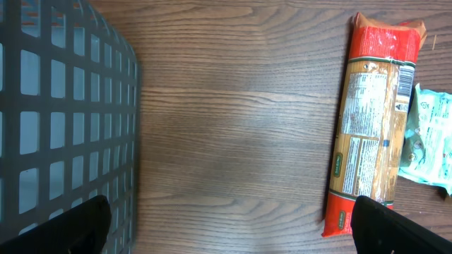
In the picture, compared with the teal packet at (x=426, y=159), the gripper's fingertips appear lower.
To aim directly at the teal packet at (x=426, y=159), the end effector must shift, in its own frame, down.
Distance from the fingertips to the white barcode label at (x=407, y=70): 318 millimeters.
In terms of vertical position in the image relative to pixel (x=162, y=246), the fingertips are further up.
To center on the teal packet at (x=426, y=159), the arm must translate right.
